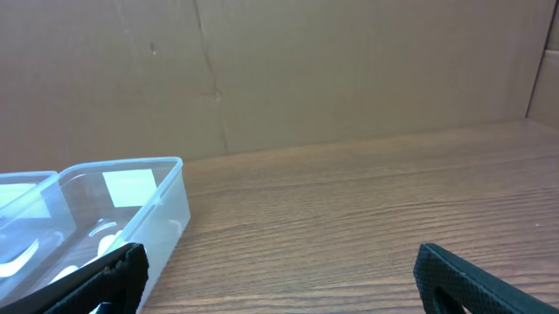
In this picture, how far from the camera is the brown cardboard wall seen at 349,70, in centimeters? 56.2
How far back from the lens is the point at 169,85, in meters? 0.570
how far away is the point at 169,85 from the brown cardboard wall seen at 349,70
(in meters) 0.362
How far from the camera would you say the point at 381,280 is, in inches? 11.5
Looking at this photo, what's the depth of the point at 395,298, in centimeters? 27.2
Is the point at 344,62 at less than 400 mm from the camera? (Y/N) N
